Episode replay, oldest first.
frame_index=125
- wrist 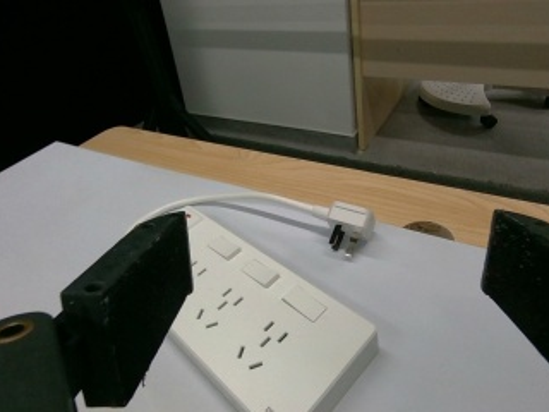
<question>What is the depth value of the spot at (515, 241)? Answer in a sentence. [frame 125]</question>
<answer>Seen from the camera, the spot at (515, 241) lies at a depth of 8.2 cm.</answer>
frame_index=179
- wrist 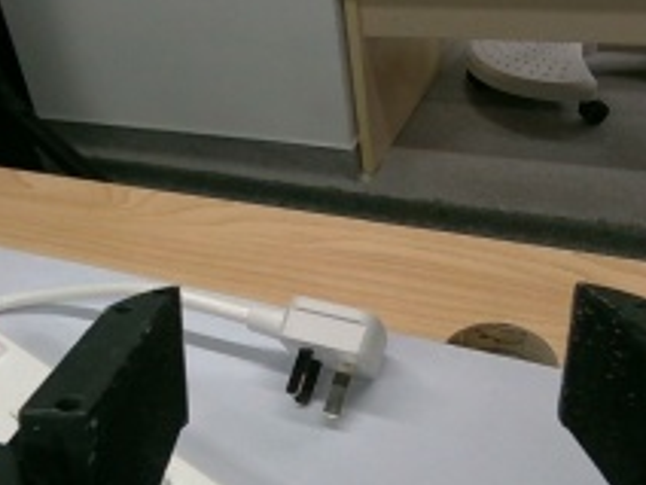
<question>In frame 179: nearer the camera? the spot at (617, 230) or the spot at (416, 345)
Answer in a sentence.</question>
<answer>Of the two, the spot at (617, 230) and the spot at (416, 345), the one nearest the camera is the spot at (416, 345).</answer>
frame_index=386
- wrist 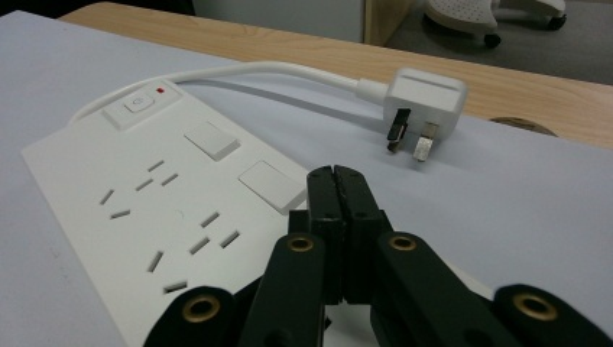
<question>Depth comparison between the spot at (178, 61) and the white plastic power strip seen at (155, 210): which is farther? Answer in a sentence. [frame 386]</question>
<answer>Of the spot at (178, 61) and the white plastic power strip seen at (155, 210), the more remote from the camera is the spot at (178, 61).</answer>
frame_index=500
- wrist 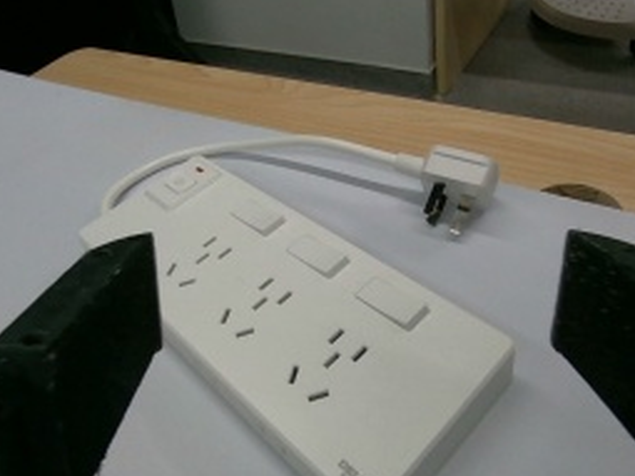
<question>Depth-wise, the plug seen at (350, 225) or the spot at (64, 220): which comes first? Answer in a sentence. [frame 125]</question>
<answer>Comparing the plug seen at (350, 225) and the spot at (64, 220), the smaller distance from the camera belongs to the plug seen at (350, 225).</answer>
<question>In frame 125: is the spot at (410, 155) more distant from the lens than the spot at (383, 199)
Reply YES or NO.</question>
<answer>YES</answer>
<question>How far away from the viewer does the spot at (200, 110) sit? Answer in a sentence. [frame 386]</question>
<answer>The distance from the camera to the spot at (200, 110) is 16.6 cm.</answer>
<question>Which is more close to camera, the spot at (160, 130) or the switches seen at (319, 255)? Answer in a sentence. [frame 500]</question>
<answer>Looking at the spot at (160, 130) and the switches seen at (319, 255), what sits nearer the lens is the switches seen at (319, 255).</answer>
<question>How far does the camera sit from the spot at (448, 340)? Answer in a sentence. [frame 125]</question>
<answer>The spot at (448, 340) appears at a camera distance of 23.4 cm.</answer>
